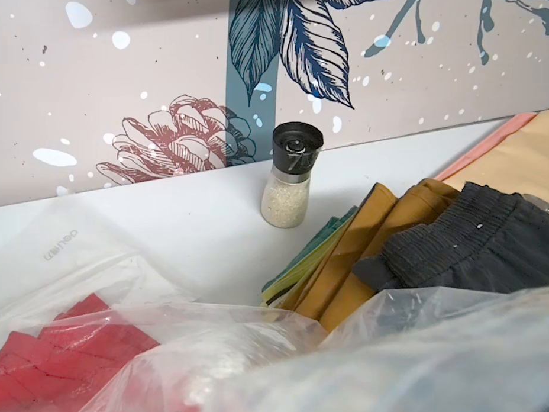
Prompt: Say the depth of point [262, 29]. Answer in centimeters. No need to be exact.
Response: That's 60 centimeters.

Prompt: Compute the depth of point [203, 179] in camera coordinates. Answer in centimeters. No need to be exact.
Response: I'd estimate 64 centimeters.

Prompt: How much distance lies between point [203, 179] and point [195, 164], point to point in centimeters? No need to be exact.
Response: About 5 centimeters.

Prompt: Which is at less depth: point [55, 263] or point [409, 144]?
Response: Point [55, 263], by the look of it.

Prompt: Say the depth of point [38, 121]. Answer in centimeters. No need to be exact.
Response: Around 52 centimeters.

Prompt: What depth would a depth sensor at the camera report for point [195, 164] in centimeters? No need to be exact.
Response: About 68 centimeters.

